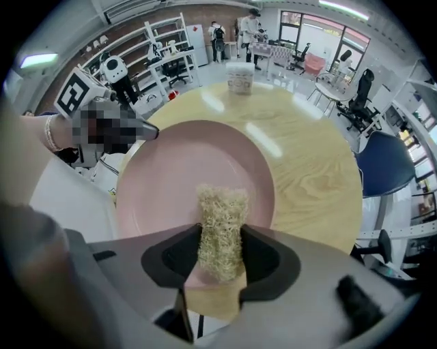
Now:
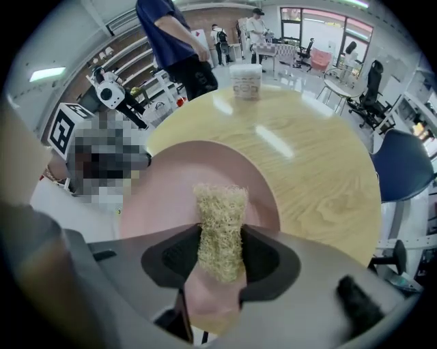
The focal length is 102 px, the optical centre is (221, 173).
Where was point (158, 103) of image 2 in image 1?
[149, 96]
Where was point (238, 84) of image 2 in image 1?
[232, 79]
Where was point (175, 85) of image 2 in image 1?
[168, 79]
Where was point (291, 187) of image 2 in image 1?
[277, 168]
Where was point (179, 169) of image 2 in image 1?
[174, 151]
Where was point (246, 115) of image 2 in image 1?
[238, 107]
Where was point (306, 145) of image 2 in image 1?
[291, 135]
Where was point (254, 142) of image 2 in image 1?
[244, 129]
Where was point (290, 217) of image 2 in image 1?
[277, 194]
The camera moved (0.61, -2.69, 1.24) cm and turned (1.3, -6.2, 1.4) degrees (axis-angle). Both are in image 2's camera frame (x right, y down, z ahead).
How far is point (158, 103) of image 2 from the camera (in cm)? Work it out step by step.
Match in image 1: (149, 96)
Lens distortion: too large to triangulate
Depth by eye ≈ 111.9 cm
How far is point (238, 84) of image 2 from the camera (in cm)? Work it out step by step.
Match in image 1: (232, 79)
Lens distortion: too large to triangulate
Depth by eye ≈ 18.9 cm
